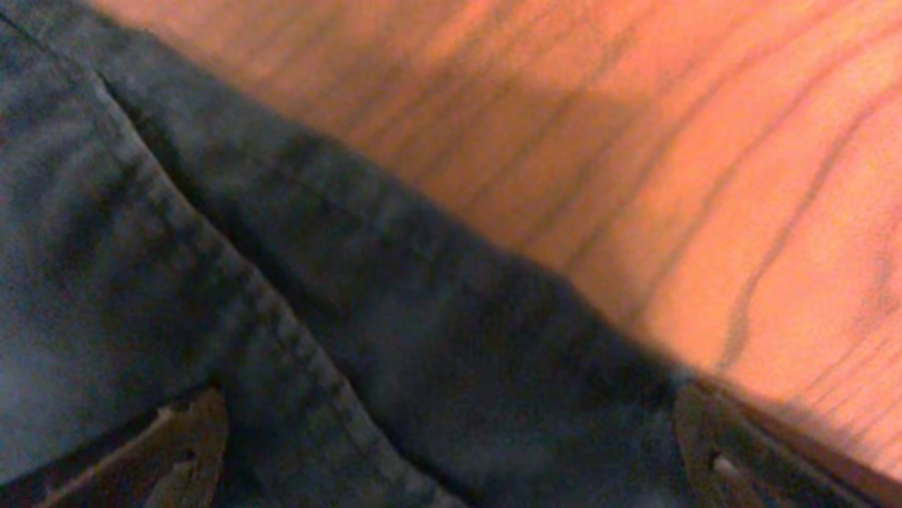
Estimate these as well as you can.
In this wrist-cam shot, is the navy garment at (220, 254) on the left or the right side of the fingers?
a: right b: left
b
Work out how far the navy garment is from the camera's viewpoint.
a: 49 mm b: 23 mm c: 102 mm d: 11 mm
c
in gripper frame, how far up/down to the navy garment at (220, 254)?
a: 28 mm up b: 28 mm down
a
